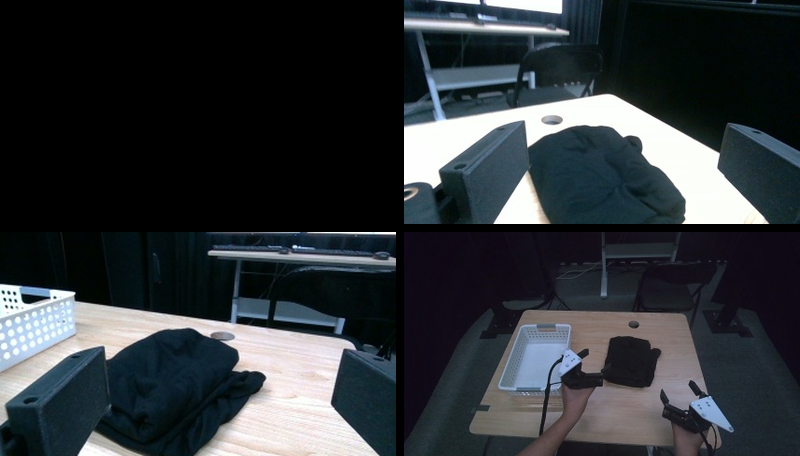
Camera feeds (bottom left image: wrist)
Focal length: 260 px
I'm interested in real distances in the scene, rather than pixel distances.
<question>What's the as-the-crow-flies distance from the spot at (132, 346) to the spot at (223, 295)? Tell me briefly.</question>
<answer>1853 mm</answer>
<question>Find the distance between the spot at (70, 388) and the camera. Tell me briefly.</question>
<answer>Somewhere near 69 mm.</answer>
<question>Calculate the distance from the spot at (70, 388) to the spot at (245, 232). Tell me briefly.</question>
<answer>That's roughly 1873 mm.</answer>
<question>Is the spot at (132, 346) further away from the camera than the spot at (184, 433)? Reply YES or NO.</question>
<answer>YES.</answer>
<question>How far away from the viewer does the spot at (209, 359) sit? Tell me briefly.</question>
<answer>Looks like 343 mm.</answer>
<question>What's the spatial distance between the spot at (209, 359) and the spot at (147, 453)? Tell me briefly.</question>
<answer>About 148 mm apart.</answer>
